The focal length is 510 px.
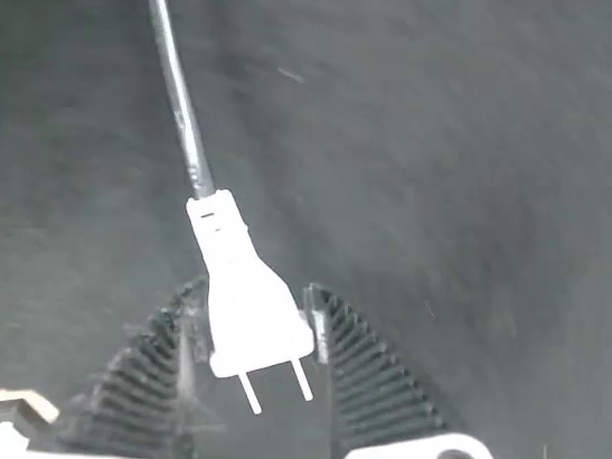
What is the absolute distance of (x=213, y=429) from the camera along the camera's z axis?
164 millimetres

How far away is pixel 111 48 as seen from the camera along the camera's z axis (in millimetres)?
128

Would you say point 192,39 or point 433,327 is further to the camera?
point 433,327

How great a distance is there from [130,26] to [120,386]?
0.09 metres

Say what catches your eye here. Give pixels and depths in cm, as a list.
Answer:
- white two-prong plug [248,307]: 12.0 cm

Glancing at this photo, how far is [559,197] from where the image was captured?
6.42 inches

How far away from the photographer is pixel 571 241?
16.8 cm

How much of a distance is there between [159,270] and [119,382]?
0.06 metres

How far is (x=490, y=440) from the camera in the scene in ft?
0.62

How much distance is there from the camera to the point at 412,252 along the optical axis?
0.16m

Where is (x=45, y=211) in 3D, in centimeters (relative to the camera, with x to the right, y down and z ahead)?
(-7.1, -0.5, 13.6)

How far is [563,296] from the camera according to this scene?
0.17 metres

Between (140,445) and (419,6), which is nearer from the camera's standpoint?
(140,445)

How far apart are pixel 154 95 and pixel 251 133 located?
0.03m

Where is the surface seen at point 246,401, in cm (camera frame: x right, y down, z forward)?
(-1.9, 5.5, 16.3)

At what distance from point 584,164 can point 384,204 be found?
2.55 inches

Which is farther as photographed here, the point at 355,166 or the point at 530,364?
the point at 530,364

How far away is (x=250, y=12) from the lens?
13.2 centimetres
